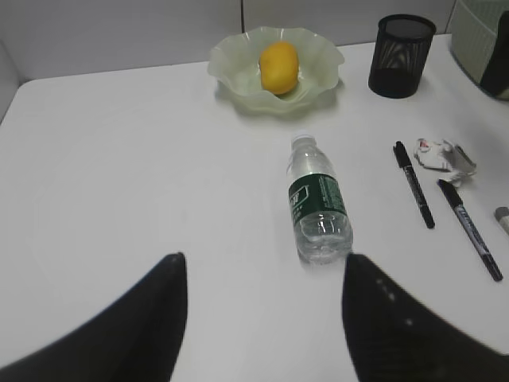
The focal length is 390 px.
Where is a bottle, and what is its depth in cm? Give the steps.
Pixel: (322, 228)
Edge pixels: (290, 202), (340, 193)
Size in the image = √((340 − 290)² + (202 − 193)²) = 51 px
Actual size ≈ 5.5 cm
Distance from the camera = focal length × actual size / size in the image = 390 × 5.5 / 51 = 42.1 cm
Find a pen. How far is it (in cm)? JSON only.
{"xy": [402, 157], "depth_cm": 52.1}
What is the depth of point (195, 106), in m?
0.63
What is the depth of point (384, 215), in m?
0.47
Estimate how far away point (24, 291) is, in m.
0.41
